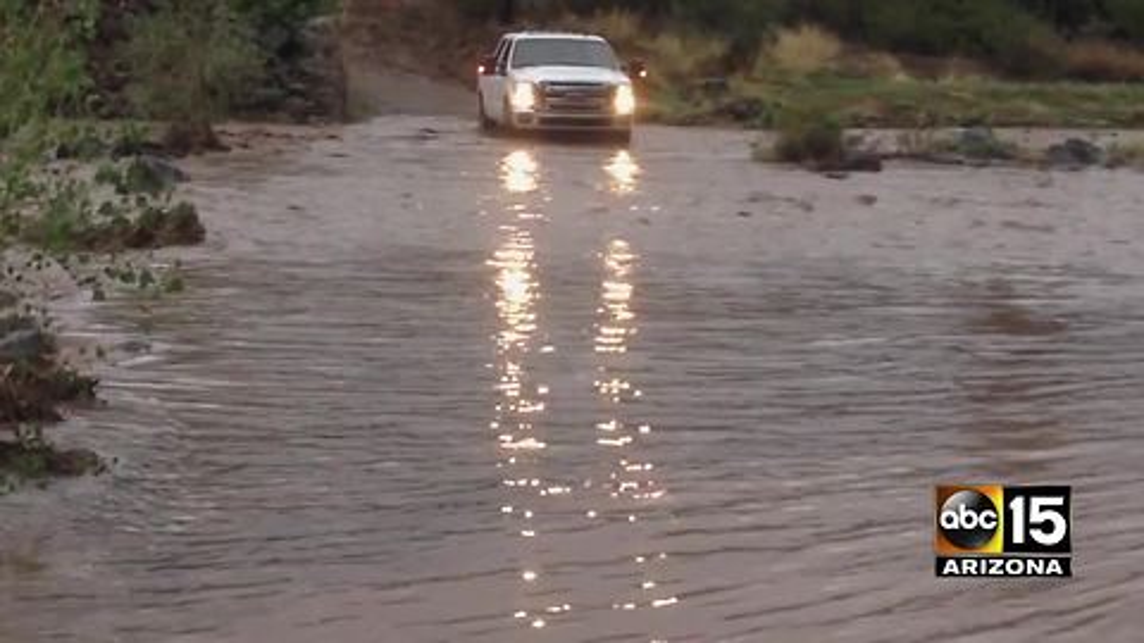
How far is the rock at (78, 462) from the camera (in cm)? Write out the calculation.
Endpoints: (49, 468), (107, 465)
True size: about 23.6 cm
Size in the image = sqrt((107 - 49)^2 + (468 - 465)^2) = 58 px
Focal length: about 2370 px
Depth = focal length * true size / size in the image = 2370 * 23.6 / 58 = 964.3 cm
